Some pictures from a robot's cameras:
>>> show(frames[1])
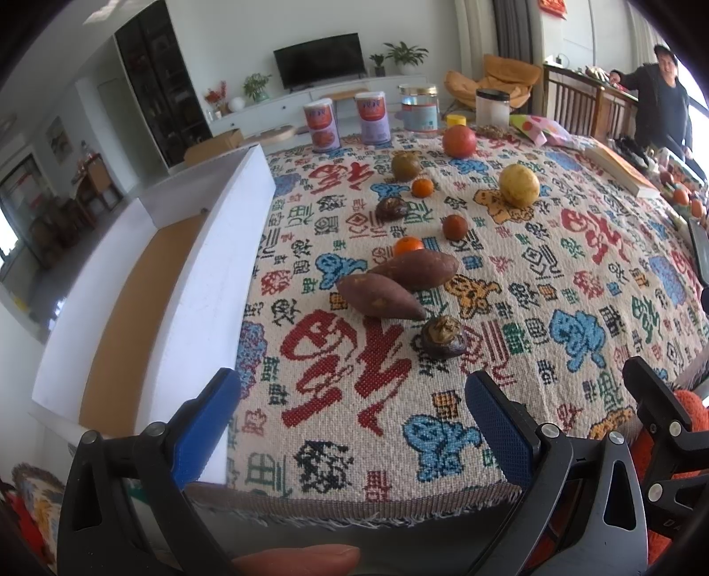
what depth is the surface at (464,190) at 379 millimetres
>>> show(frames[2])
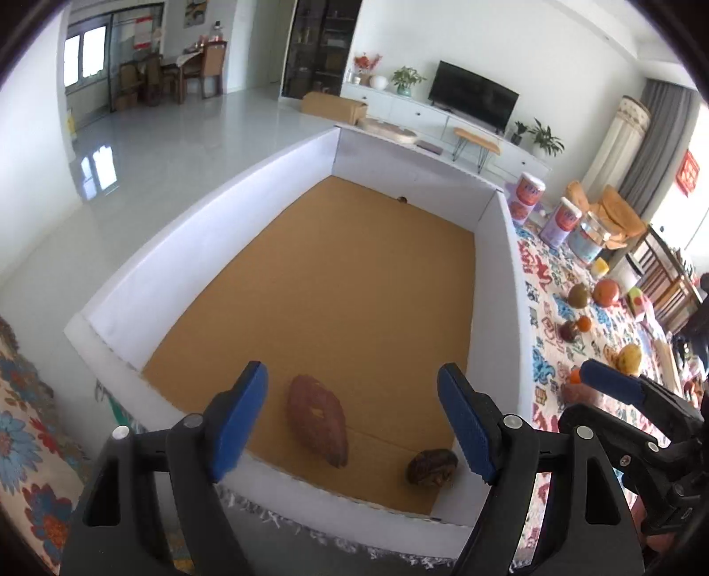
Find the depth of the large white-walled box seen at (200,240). 224 millimetres
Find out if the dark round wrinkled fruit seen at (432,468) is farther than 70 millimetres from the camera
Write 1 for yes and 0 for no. 1
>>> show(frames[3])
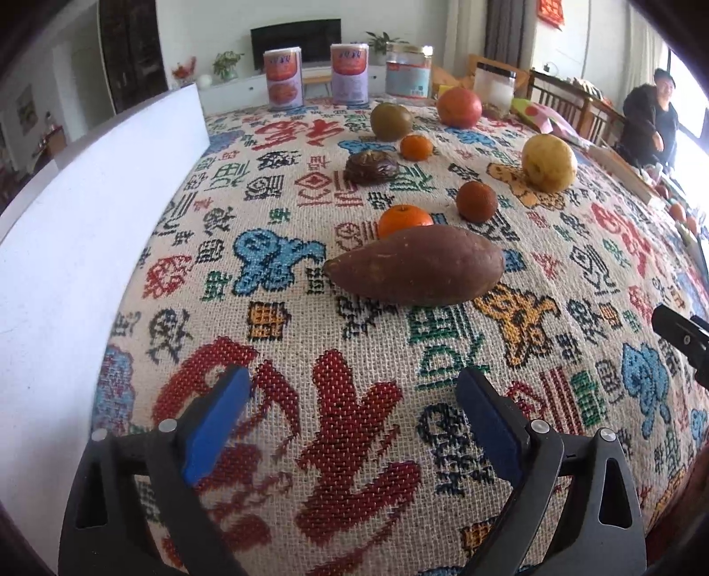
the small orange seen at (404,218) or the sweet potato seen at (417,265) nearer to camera the sweet potato
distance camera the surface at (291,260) 159 millimetres
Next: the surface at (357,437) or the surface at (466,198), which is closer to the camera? the surface at (357,437)
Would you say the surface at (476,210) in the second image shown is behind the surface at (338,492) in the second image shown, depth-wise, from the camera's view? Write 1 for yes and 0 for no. 1
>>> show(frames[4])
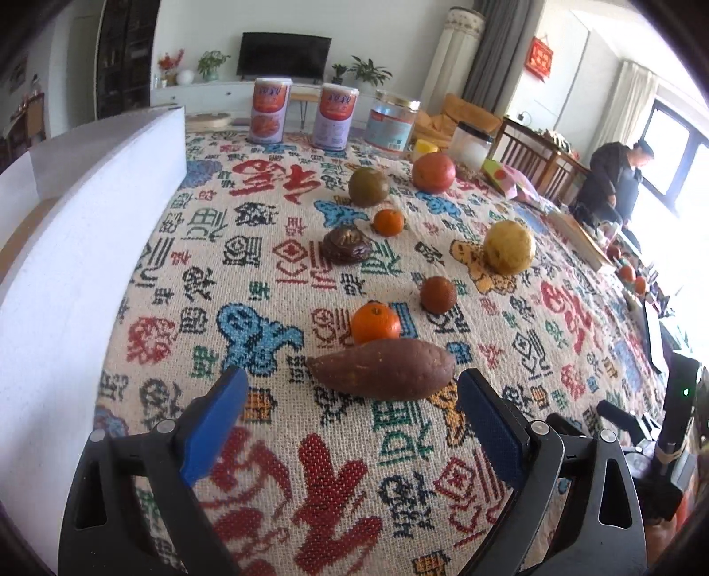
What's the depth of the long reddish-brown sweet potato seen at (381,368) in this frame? 145 millimetres
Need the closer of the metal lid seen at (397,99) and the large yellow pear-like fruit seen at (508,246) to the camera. the large yellow pear-like fruit
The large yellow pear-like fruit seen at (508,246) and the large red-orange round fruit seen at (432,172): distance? 168 millimetres
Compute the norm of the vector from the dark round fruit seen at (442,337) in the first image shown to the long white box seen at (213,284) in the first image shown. 211 millimetres
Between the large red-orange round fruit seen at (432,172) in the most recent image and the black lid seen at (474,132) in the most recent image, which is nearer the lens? the large red-orange round fruit
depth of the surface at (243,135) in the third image 311 millimetres
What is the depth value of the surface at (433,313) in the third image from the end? 309 millimetres
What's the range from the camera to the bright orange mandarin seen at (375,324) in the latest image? 174 millimetres
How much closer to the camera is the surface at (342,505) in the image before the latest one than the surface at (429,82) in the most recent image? 1992 millimetres
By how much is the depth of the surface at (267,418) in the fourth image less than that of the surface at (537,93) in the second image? 1540 millimetres
